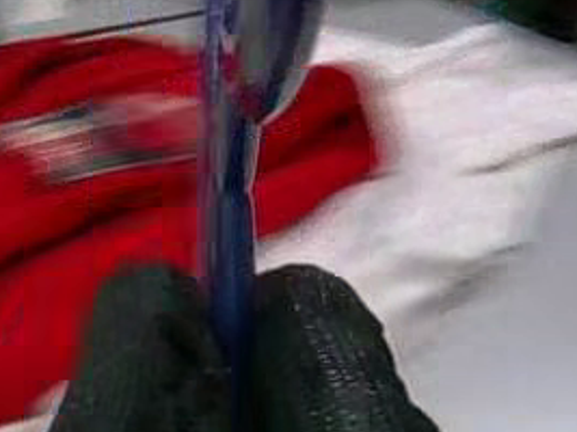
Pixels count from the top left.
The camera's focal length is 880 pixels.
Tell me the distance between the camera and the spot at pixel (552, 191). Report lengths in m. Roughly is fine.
0.49 m.
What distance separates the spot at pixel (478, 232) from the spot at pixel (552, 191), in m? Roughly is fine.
0.09 m.
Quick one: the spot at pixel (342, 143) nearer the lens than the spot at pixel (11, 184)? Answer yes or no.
No.
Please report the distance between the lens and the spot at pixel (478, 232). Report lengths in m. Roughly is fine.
0.42 m.
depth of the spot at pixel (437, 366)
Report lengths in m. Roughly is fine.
0.36 m.
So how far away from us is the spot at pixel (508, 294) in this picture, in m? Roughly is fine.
0.40 m.
